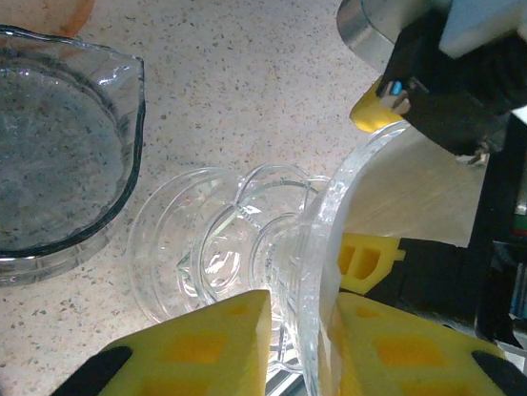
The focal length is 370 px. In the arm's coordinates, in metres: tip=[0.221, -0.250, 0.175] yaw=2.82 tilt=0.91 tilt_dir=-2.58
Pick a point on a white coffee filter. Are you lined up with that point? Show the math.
White coffee filter: pixel (438, 184)
Spot straight below the gripper: (300, 311)
Error right in the picture ≈ 0.060 m
Error up in the picture ≈ 0.039 m
Picture right, in the arm's axes = (cos(yaw), sin(yaw)) = (cos(2.82), sin(2.82)) = (-0.949, 0.316)
Picture up, in the arm's axes = (-sin(yaw), cos(yaw)) = (-0.316, -0.949)
Move = error right × picture right + error up × picture up = 0.060 × (-0.949, 0.316) + 0.039 × (-0.316, -0.949) = (-0.069, -0.018) m
New position = tip + move = (0.221, -0.250) + (-0.069, -0.018) = (0.152, -0.268) m
Length of the move = √((-0.069)² + (-0.018)²) = 0.071 m
Lined up (within 0.02 m)? 0.071 ≥ 0.02, so no
